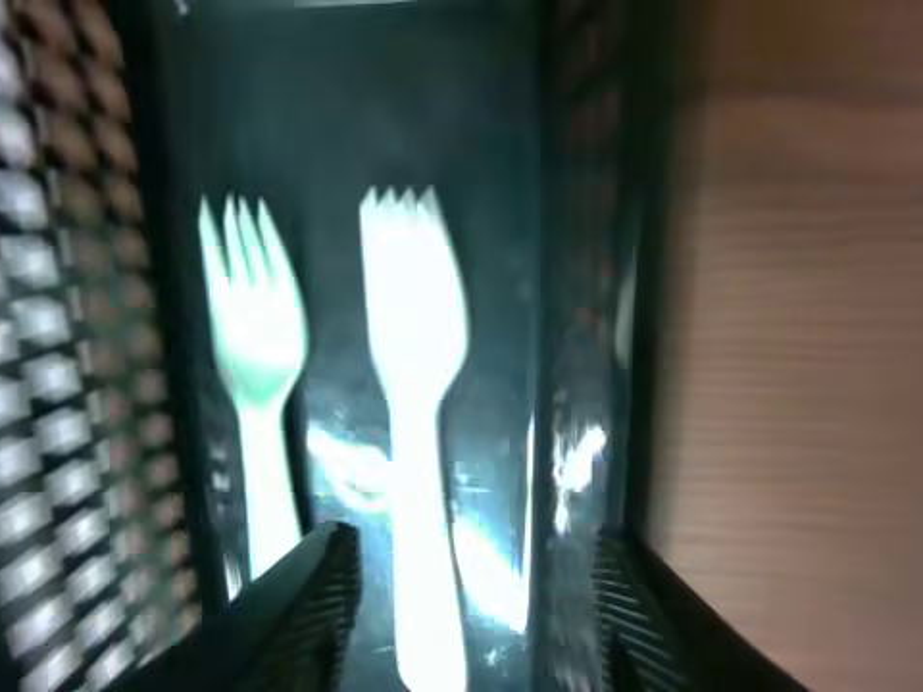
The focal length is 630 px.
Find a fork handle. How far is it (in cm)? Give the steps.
Location: (429, 650)
Opposite edges: (393, 549), (450, 544)
Size in pixels = √((450 − 393)² + (549 − 544)²) = 57 px
Physical size ≈ 1.9 cm
Depth = focal length × physical size ÷ size in pixels = 630 × 1.9 ÷ 57 = 21.0 cm
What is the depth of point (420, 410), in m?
0.193
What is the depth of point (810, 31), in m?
0.161
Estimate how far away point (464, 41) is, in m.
0.167
